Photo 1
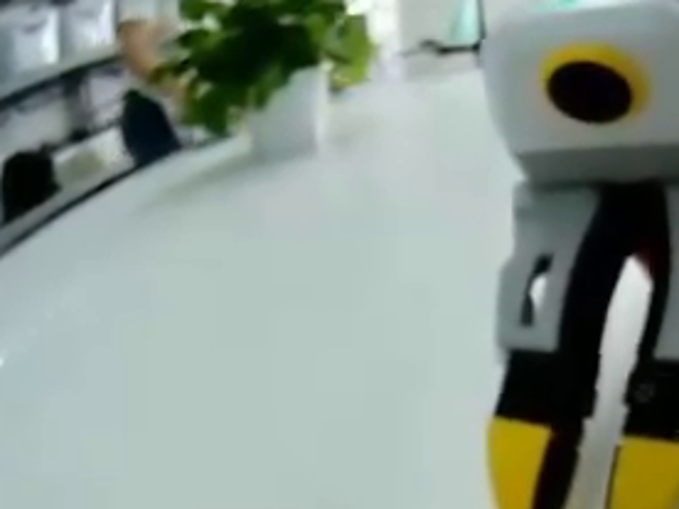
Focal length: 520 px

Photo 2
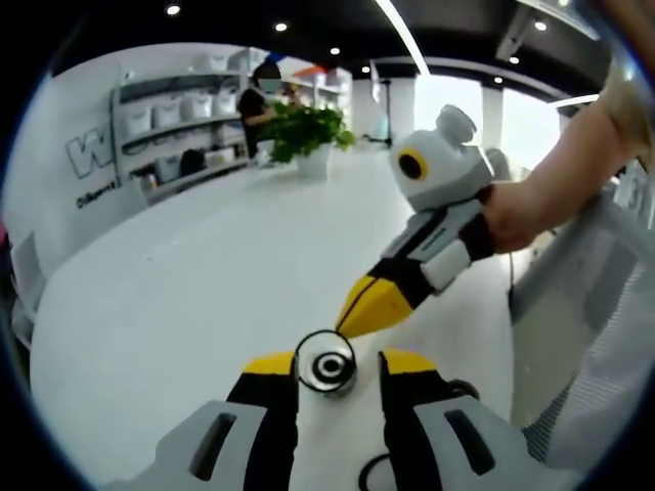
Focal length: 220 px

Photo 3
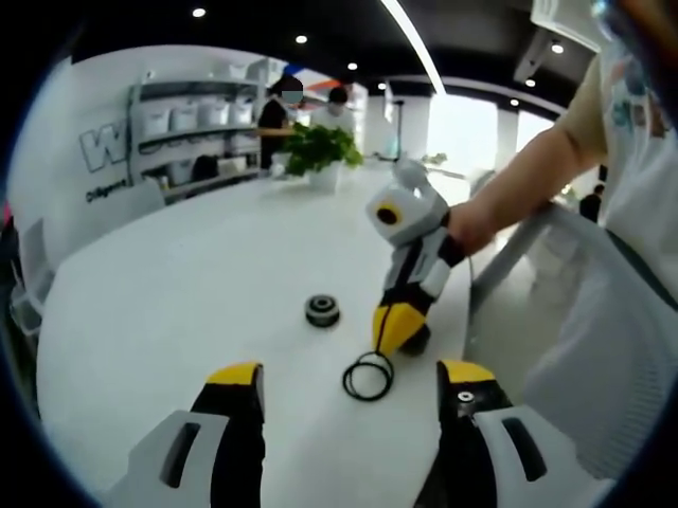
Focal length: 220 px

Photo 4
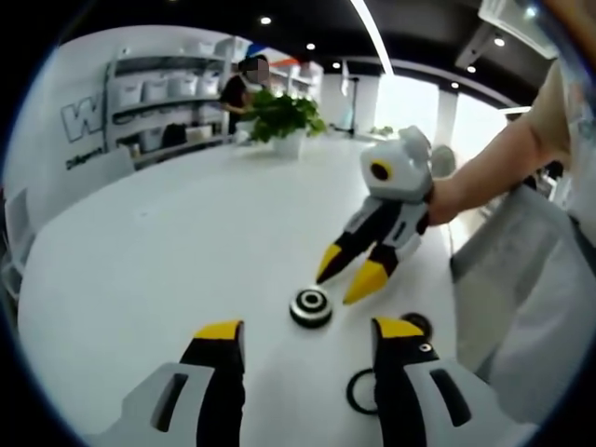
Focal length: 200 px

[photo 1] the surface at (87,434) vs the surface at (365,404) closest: The surface at (365,404).
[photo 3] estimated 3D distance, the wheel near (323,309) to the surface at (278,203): 57.0 cm.
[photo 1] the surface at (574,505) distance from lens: 14.3 cm.
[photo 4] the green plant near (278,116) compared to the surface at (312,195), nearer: The surface at (312,195).
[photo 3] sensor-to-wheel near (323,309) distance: 25.6 cm.
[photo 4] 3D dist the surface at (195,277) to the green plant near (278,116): 69.1 cm.
